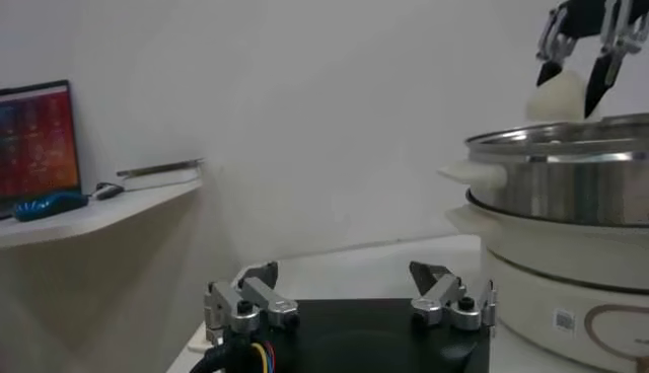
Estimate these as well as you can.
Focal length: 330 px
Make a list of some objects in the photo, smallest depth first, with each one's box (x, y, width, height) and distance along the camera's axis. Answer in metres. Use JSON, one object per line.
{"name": "white electric steamer pot", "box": [440, 115, 209, 258], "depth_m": 0.302}
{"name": "white book", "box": [123, 167, 78, 24], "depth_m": 0.641}
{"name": "laptop", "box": [0, 80, 81, 138], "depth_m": 0.672}

